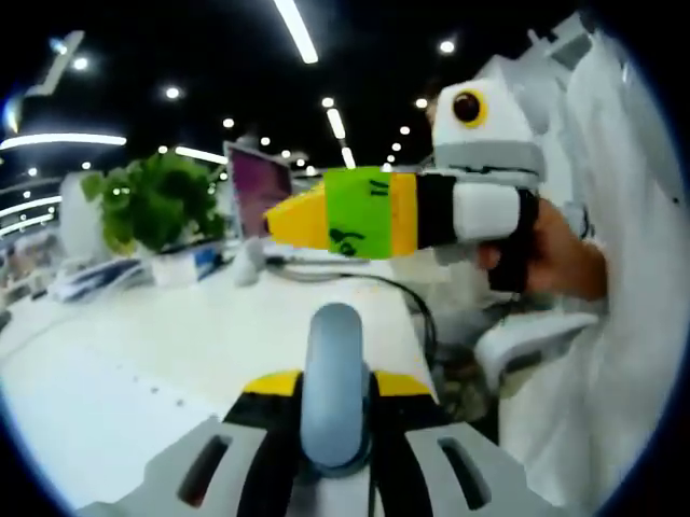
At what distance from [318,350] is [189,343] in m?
0.158

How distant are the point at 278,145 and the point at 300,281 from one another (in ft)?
18.249

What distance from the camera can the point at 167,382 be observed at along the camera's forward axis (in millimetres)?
108

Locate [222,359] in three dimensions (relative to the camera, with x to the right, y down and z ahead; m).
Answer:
(-0.092, 0.070, 0.145)

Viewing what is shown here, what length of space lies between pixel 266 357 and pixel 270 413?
0.304ft

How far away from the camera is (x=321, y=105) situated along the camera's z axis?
10.903 feet

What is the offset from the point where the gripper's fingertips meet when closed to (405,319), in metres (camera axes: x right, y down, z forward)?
(0.058, -0.001, 0.080)

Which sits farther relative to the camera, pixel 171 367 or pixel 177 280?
pixel 177 280

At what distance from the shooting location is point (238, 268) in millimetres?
319

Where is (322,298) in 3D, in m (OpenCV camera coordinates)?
(-0.026, 0.038, 0.262)

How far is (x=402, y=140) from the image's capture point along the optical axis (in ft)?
16.127

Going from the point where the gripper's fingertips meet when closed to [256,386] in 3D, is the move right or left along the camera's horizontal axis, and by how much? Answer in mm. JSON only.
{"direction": "left", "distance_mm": 36}

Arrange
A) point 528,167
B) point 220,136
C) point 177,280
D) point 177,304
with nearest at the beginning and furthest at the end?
point 528,167, point 177,304, point 177,280, point 220,136

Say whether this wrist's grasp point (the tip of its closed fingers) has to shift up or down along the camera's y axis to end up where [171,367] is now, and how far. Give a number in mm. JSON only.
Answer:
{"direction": "down", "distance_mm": 27}

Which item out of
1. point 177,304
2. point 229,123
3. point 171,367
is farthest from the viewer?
point 229,123

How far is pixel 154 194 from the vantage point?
0.934 ft

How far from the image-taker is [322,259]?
1.387 ft

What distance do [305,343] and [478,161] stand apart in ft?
0.575

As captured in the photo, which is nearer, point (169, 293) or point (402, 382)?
point (402, 382)

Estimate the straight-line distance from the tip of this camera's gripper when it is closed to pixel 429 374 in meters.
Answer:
0.060

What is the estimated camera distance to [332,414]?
0.198ft

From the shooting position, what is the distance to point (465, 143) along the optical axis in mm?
109

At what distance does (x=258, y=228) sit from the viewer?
492 mm

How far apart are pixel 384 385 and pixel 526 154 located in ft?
0.442

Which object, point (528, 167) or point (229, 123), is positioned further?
point (229, 123)

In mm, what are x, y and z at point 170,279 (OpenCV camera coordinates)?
(-303, 24, 316)

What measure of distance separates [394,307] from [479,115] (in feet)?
0.620
